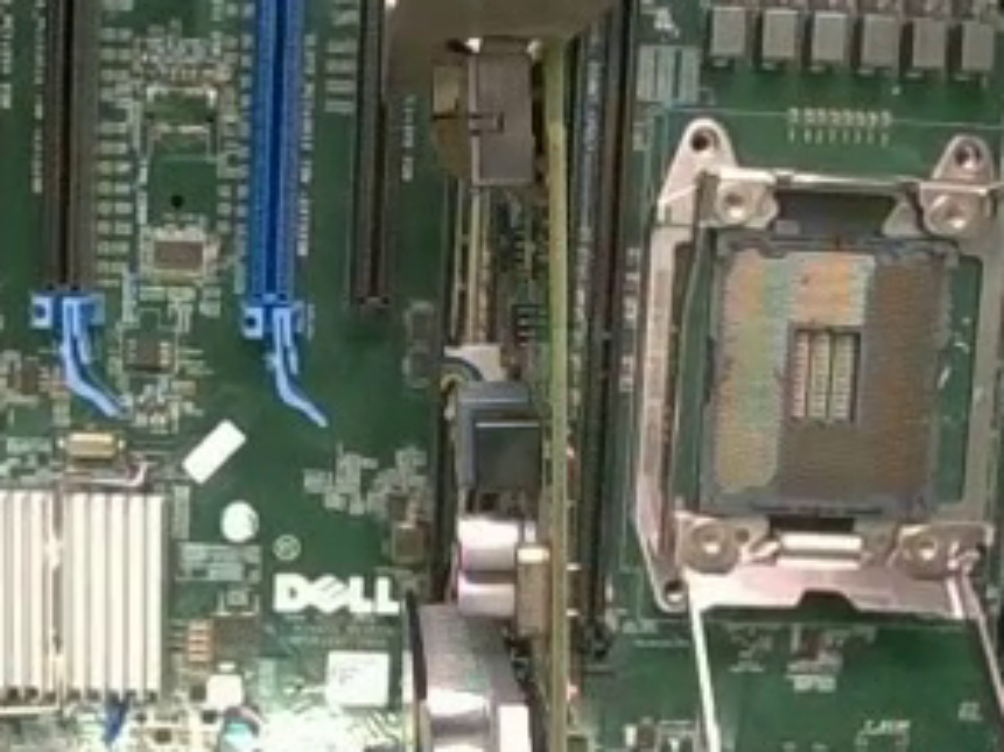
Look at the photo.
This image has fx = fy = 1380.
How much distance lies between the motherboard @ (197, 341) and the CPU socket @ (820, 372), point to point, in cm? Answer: 13.0
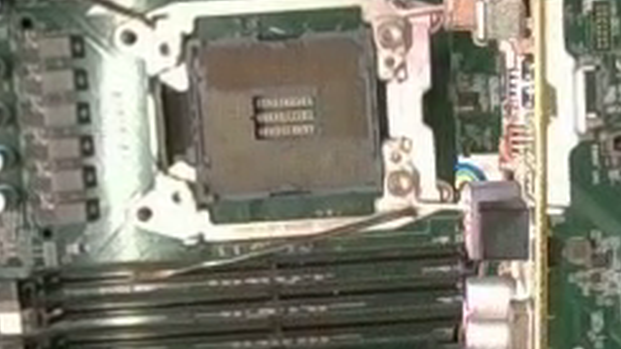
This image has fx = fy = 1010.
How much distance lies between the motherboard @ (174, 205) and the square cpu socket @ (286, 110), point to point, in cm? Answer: 4.7
